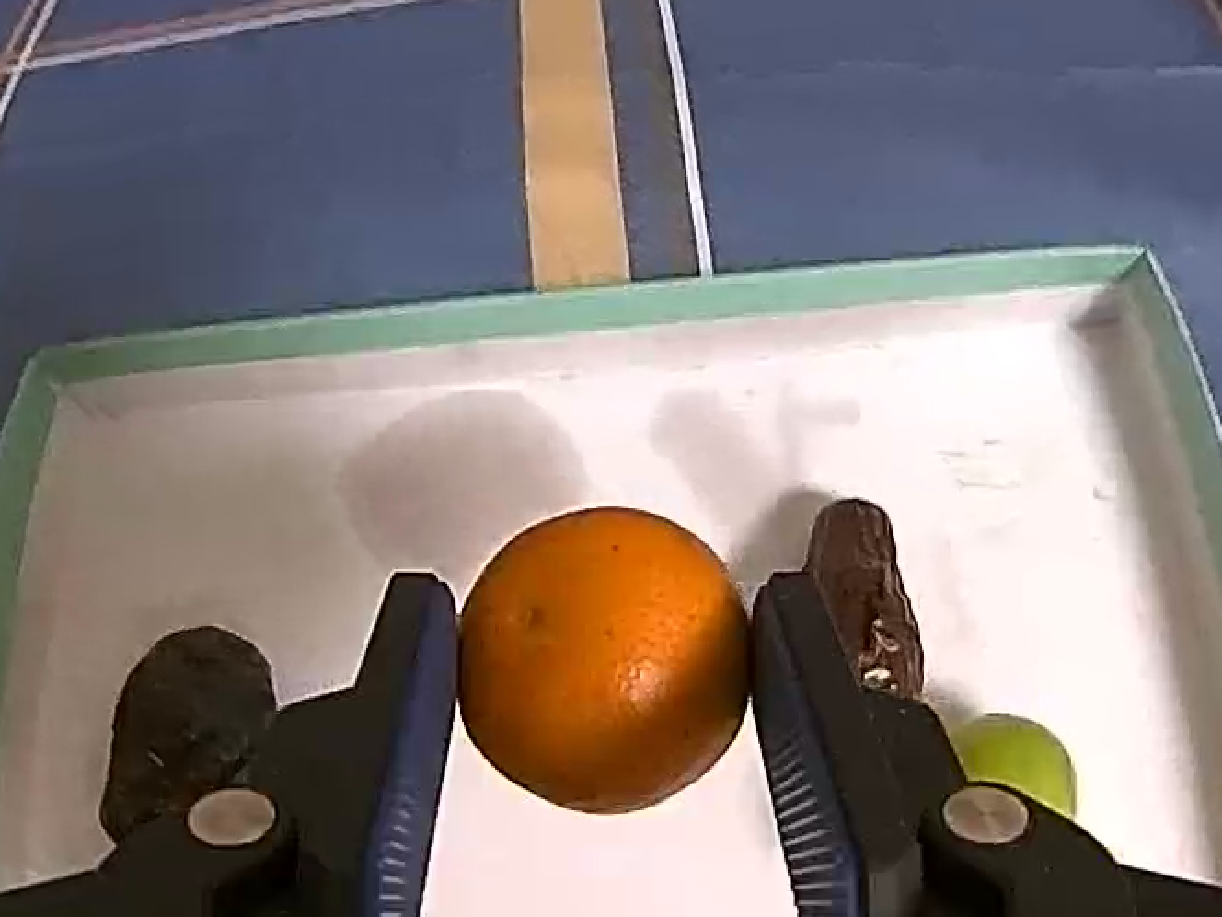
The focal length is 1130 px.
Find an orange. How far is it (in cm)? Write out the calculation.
Position in the image: (600, 625)
Edges: (604, 509), (604, 811)
Span in pixels = 811 - 509 = 302 px
Actual span ≈ 3.4 cm
Distance from the camera = focal length * actual span / span in pixels = 1130 * 3.4 / 302 = 12.7 cm
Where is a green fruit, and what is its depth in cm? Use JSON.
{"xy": [1000, 750], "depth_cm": 19.4}
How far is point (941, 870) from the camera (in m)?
0.073
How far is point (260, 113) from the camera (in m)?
0.347
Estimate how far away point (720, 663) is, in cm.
11.7
